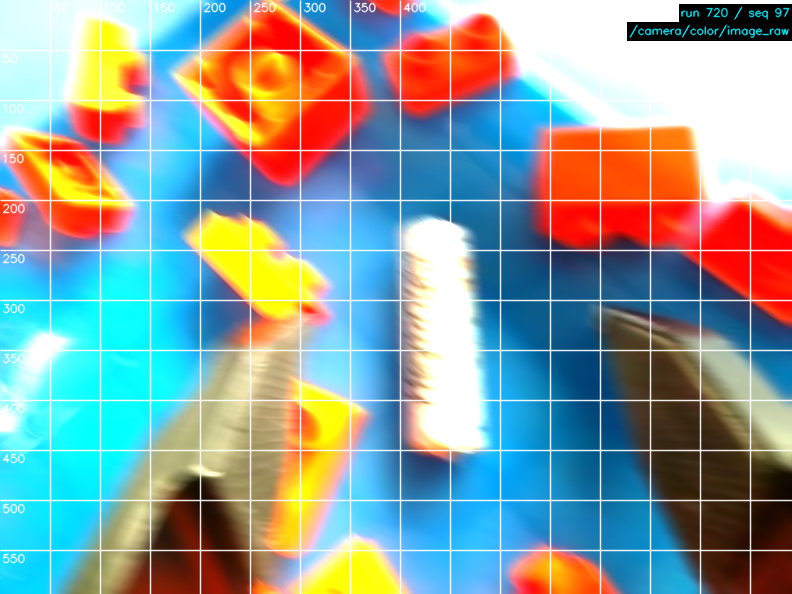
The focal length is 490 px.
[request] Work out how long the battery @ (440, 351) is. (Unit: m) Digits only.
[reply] 0.05
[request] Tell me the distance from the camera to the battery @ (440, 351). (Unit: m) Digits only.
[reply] 0.10
